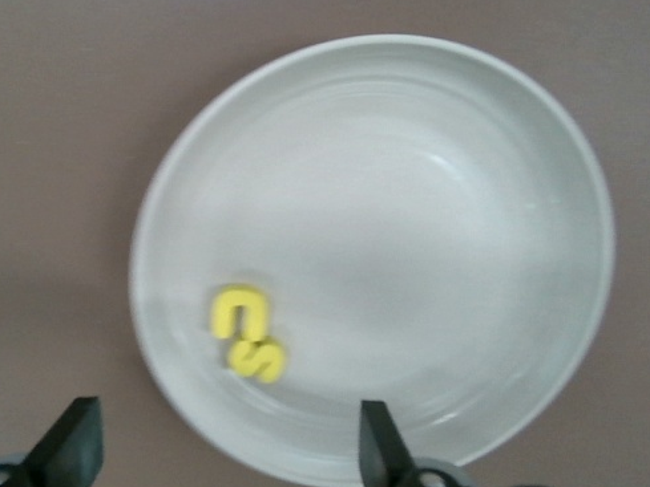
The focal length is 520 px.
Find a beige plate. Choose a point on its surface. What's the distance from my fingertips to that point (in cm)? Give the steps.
Where the fingertips would meet: at (233, 418), depth ≈ 16.4 cm
Beige plate: at (531, 177), depth ≈ 21.8 cm
Forward = object depth - fingertip depth = 21.8 - 16.4 = 5.4 cm
Right of the fingertips ≈ 12.3 cm
Down from the fingertips ≈ -8.3 cm
Total distance = √(forward² + right² + down²) = √(5.4² + 12.3² + (-8.3)²) = 15.8 cm
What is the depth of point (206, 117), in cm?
18.8
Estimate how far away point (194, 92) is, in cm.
21.0
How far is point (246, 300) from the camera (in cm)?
22.6
